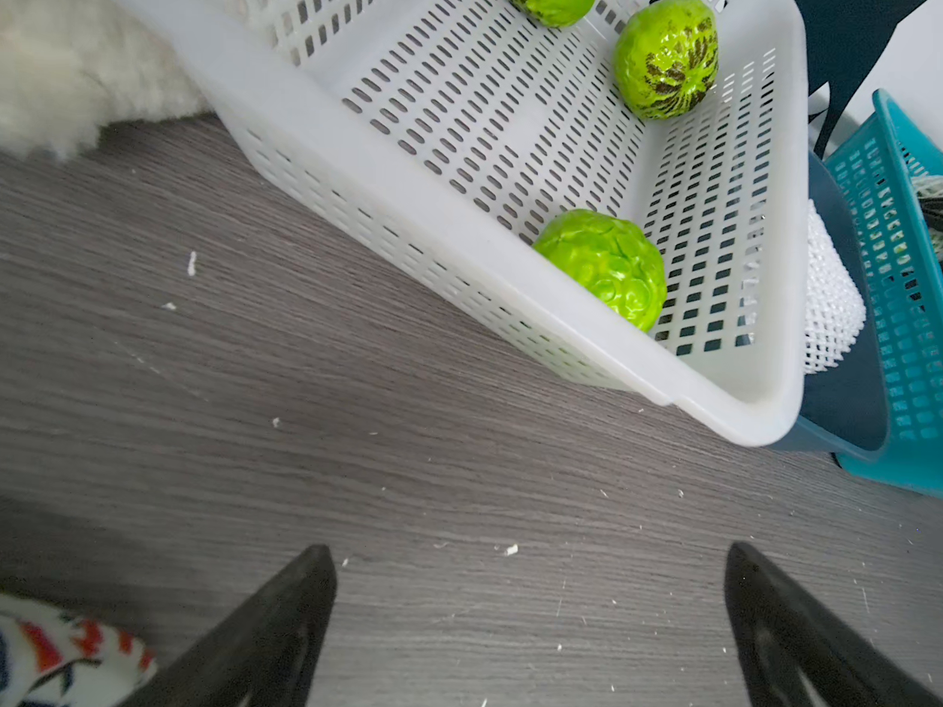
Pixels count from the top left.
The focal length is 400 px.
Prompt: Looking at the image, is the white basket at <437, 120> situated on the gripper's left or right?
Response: Left, as far as I can tell.

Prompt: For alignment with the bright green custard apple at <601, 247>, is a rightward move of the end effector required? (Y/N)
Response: Y.

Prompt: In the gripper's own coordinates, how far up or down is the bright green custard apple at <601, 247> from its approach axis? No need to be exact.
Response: You'd move 4 centimetres up.

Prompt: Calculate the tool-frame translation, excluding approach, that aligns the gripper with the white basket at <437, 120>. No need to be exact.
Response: The gripper should go 5 centimetres left and 9 centimetres up.

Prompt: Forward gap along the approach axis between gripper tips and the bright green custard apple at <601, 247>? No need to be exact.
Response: 11 centimetres more.

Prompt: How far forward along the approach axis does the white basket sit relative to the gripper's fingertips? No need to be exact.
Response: Roughly 20 centimetres ahead of the tips.

